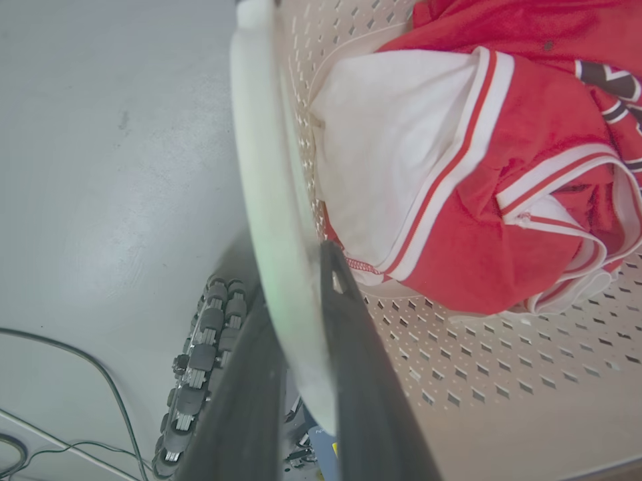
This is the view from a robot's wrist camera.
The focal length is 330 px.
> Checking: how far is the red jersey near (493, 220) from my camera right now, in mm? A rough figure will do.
223 millimetres
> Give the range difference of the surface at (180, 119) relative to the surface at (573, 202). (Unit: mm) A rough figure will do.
96 millimetres
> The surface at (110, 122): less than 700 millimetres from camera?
yes
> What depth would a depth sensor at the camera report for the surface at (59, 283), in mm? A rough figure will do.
359 millimetres
